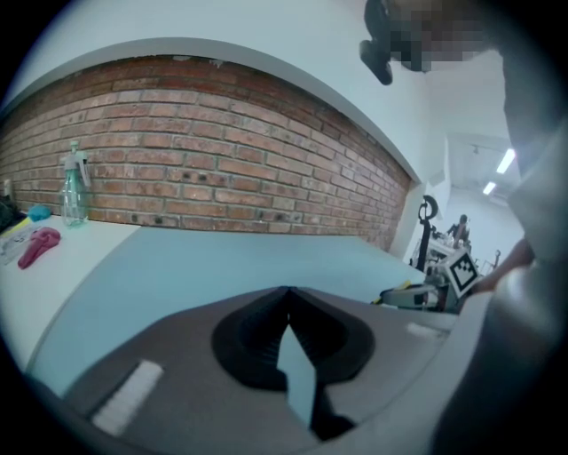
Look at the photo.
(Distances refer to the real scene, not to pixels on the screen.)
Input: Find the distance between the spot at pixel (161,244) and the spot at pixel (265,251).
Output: That's roughly 35 centimetres.
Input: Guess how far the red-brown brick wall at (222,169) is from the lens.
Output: 44 centimetres.
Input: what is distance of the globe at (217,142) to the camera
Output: This image doesn't seem to have a globe in it.
